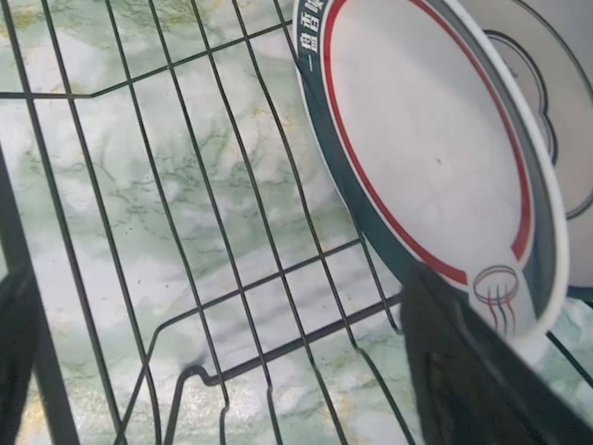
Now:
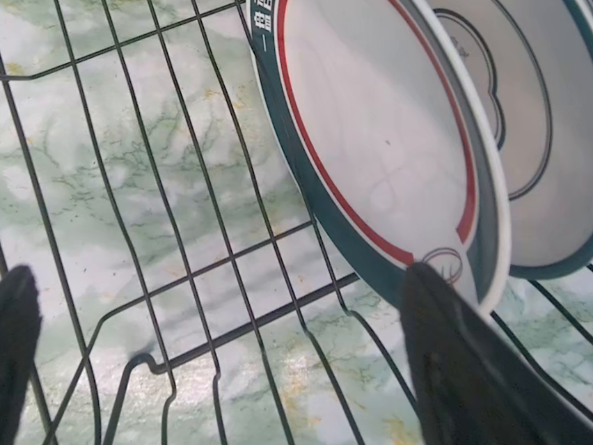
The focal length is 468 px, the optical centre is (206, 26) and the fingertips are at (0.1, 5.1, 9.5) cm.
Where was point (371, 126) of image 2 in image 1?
[420, 144]
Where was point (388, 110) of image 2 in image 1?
[437, 128]
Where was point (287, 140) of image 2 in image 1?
[333, 158]
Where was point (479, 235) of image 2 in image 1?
[536, 254]
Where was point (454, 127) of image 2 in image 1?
[507, 144]
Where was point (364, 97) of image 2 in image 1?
[413, 117]
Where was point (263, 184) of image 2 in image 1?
[311, 201]
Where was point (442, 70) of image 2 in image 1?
[494, 89]
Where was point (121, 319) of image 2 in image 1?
[174, 331]
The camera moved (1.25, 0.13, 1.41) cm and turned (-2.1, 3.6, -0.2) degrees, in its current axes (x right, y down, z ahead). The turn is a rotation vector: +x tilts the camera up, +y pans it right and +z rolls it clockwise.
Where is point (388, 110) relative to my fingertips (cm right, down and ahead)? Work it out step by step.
Match in image 1: (437, 128)
Lens distortion: small, but non-square pixels can throw off triangulation
Estimated depth ≈ 20.2 cm
Right of the camera ≈ 7.8 cm
Down from the camera ≈ 3.4 cm
From the fingertips = (right, down, depth) - fingertips = (7.8, 3.4, 20.2) - (0.1, 5.1, 9.5) = (7.7, -1.7, 10.7) cm
Between the fingers? no
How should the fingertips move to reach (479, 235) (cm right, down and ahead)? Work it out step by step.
Match in image 1: (536, 254)
Lens distortion: small, but non-square pixels can throw off triangulation
Estimated depth ≈ 16.2 cm
Right of the camera ≈ 9.4 cm
Down from the camera ≈ 6.8 cm
From the fingertips = (right, down, depth) - fingertips = (9.4, 6.8, 16.2) - (0.1, 5.1, 9.5) = (9.3, 1.7, 6.7) cm
Between the fingers? no
